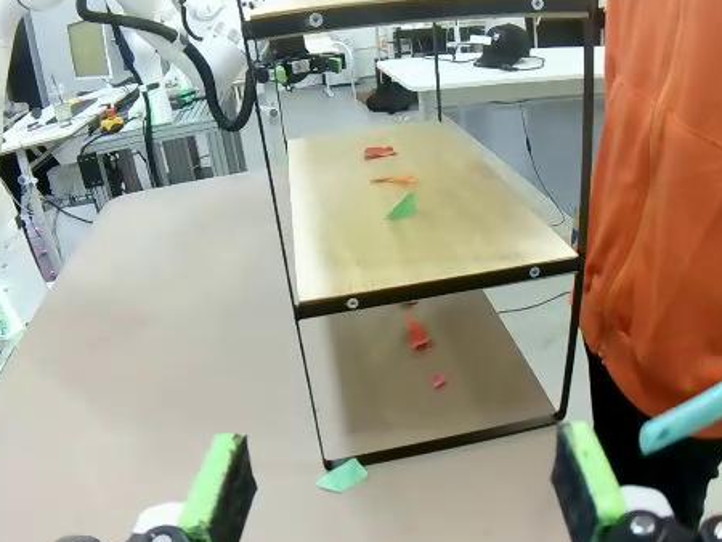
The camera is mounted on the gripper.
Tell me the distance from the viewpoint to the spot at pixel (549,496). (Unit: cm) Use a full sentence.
From the viewpoint of this photo, the spot at pixel (549,496) is 39.3 centimetres away.
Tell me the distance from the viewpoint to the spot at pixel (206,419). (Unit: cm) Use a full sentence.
The distance from the camera to the spot at pixel (206,419) is 54.0 centimetres.
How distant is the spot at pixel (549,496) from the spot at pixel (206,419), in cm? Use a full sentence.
Measured point to point, the spot at pixel (206,419) and the spot at pixel (549,496) are 32.4 centimetres apart.
